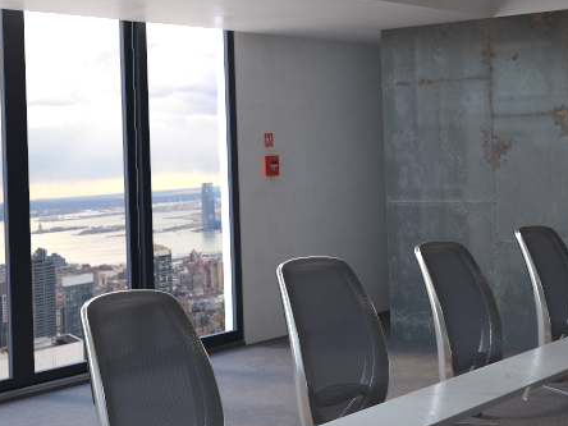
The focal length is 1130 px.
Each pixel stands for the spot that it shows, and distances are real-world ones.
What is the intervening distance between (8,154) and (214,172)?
2.08m

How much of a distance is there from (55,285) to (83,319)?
469cm

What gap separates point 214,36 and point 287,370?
2.72 meters

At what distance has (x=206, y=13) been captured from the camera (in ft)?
25.5

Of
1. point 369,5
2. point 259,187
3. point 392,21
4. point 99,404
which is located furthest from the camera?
point 259,187

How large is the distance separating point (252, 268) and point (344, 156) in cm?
168

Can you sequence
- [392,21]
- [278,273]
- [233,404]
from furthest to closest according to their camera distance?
[392,21], [233,404], [278,273]

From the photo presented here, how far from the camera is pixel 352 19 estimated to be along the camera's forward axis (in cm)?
855

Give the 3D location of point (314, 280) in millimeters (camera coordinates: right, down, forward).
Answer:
(108, 248, 4241)

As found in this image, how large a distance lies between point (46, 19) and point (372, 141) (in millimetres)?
4122

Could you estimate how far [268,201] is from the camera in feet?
31.4

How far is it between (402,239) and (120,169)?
2.48 meters

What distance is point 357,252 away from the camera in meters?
10.7

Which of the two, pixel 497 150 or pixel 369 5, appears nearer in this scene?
pixel 369 5

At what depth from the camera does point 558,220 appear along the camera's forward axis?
8.59m

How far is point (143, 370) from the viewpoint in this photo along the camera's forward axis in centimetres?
329

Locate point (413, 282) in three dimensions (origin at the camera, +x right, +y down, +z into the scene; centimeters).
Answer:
(104, 55, 936)

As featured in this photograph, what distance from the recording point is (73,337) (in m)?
7.93

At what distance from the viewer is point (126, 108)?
830 cm

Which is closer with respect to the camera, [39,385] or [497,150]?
[39,385]

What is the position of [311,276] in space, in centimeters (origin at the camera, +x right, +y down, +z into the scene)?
(10, 23, 424)

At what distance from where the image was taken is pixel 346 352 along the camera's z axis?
4234 millimetres
